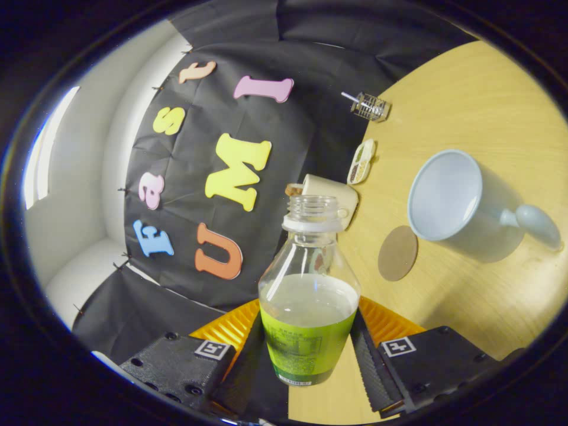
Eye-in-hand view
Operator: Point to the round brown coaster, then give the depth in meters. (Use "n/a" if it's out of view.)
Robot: (397, 252), 0.288 m
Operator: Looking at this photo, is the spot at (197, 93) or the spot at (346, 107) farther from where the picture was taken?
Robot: The spot at (197, 93).
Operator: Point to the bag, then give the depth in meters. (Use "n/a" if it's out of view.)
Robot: n/a
